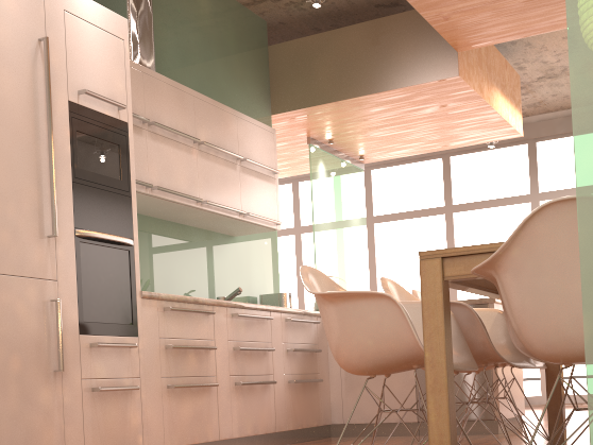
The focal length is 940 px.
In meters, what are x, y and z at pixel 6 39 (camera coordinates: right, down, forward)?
(-1.23, -0.77, 4.06)

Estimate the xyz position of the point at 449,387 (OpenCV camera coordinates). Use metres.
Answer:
(0.50, 0.54, 3.10)

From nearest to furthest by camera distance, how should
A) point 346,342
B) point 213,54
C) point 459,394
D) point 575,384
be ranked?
point 346,342
point 459,394
point 213,54
point 575,384

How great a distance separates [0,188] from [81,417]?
42.4 inches

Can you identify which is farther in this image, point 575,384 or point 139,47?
point 575,384

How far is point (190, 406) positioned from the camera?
16.3 feet

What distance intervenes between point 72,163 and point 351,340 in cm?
170

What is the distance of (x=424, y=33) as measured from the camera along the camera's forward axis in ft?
24.6

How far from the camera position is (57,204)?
420cm

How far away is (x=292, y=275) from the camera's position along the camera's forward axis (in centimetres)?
1260

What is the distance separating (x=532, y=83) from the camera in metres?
10.3

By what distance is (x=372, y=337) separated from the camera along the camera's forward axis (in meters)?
3.35

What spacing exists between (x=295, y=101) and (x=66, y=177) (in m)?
3.84

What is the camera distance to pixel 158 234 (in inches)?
244

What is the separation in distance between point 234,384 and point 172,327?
2.33 feet

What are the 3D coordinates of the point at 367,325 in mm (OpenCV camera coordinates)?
(252, 367, 3356)

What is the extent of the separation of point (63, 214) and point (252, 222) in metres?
2.49

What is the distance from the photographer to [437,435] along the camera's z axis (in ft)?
10.1

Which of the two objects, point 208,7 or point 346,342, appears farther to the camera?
point 208,7

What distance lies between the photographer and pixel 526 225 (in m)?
2.73

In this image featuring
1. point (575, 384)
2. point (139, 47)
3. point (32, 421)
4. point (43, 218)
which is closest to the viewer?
point (32, 421)

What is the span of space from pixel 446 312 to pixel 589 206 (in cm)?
162

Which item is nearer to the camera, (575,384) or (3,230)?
(3,230)
